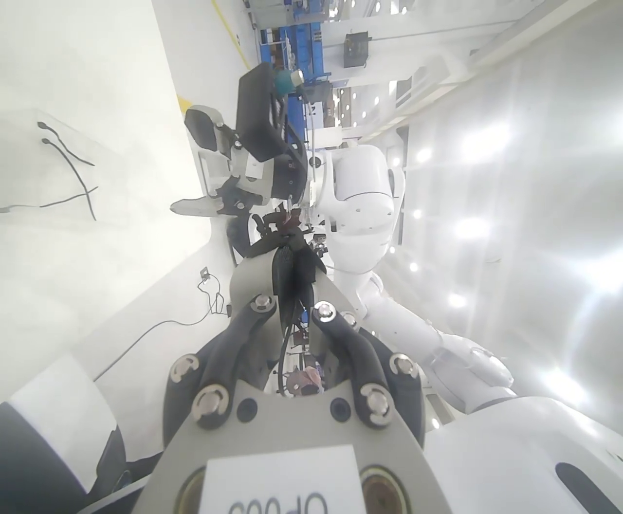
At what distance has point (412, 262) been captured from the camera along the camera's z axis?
5.774 meters

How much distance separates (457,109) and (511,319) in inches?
166.62

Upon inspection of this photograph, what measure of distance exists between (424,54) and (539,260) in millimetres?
4324

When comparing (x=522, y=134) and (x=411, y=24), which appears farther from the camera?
(x=411, y=24)

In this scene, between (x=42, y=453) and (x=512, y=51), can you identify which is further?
(x=512, y=51)

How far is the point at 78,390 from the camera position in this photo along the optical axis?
1.754ft

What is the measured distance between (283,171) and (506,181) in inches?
206.32

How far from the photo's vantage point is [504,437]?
0.907 feet

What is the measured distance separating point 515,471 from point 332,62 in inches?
241.40

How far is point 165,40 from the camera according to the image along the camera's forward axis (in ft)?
5.088

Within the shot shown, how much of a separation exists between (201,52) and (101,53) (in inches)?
99.53

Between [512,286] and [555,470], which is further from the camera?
[512,286]

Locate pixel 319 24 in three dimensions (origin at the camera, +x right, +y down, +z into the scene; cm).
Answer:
(37.4, -445.6, 418.3)

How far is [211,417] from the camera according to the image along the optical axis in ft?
0.187

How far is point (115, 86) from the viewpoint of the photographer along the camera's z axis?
32.5 centimetres

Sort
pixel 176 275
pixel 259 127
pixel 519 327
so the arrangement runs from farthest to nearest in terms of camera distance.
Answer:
pixel 519 327, pixel 176 275, pixel 259 127

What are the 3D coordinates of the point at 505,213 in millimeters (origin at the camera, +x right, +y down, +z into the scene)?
(3673, -747, 3872)

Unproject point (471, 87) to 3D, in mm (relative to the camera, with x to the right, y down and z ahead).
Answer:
(3333, -3248, 4210)

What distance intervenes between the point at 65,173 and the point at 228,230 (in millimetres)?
2237

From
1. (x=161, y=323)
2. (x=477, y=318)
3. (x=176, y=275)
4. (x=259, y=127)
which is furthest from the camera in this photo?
(x=477, y=318)

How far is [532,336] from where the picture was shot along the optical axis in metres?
3.665

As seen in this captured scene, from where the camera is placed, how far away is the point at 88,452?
20.94 inches

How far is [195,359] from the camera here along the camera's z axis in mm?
76
